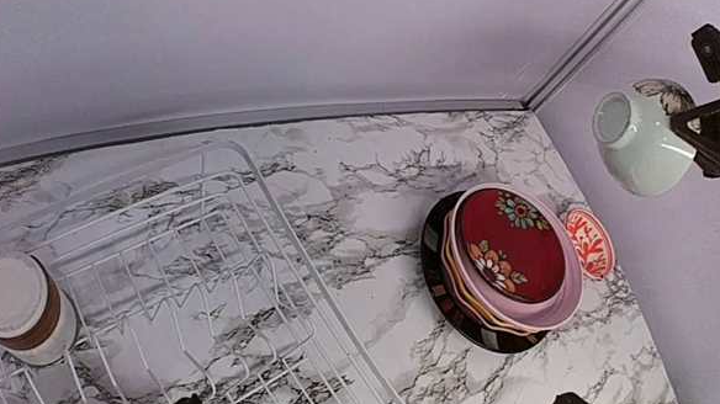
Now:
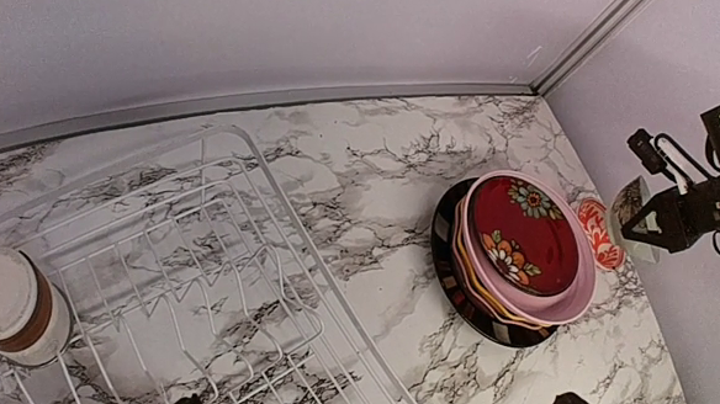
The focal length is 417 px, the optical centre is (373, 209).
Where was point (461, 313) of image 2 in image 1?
[450, 320]
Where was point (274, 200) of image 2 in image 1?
[270, 212]
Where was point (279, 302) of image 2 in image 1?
[274, 309]
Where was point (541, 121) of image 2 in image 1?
[531, 135]
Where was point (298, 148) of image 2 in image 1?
[294, 163]
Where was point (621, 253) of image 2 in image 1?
[610, 261]
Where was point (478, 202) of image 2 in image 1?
[466, 214]
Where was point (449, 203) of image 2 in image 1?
[438, 215]
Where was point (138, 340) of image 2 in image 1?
[141, 343]
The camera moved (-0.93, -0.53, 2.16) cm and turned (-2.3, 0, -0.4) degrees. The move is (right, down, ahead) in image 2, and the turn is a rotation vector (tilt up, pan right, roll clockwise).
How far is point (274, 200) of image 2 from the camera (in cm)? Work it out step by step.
Same point in image 1: (270, 212)
Lens distortion: small
With the camera's turn undone = (270, 212) rotated by (2.3, 0, 0.4) degrees = (270, 195)
Shift in y = 195 - 200 = -5 px, too small to triangulate
Depth ~ 42.7 cm
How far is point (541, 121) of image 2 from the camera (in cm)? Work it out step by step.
Same point in image 1: (531, 135)
Lens distortion: too large to triangulate
Depth ~ 70.9 cm
